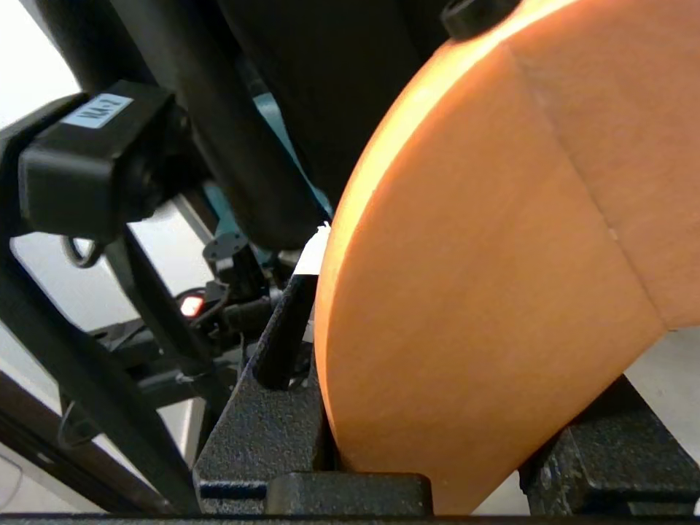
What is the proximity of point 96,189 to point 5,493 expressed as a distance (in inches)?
58.75

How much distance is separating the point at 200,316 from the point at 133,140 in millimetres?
430

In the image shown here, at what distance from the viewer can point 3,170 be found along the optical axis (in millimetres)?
148

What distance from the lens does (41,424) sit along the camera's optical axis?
45.72 inches

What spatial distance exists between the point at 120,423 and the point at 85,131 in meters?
0.115

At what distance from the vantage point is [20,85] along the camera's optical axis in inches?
50.15

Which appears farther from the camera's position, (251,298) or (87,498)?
(87,498)

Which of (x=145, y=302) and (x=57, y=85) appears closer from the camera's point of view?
(x=145, y=302)

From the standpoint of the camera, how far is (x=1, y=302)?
15.9cm

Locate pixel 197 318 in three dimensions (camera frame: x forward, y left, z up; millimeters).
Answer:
(565, 179, -67)

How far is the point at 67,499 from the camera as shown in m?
1.295

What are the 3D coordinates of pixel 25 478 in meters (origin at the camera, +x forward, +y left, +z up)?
(1.218, 0.817, -0.547)

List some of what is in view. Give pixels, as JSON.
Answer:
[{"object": "wooden hanger", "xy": [565, 219]}]

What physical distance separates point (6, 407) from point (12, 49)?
0.885m

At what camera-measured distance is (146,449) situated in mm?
206

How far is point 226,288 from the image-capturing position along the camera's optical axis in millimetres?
559

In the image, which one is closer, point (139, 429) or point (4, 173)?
point (4, 173)

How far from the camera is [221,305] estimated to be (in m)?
0.566
